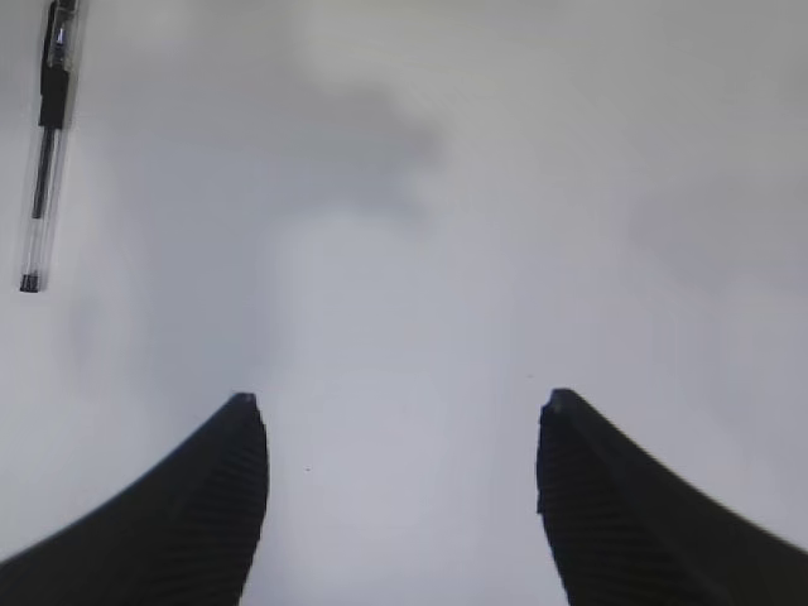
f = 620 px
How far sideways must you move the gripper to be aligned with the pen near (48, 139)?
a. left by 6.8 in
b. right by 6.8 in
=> a
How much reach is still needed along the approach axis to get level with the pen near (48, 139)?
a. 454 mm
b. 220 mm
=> b
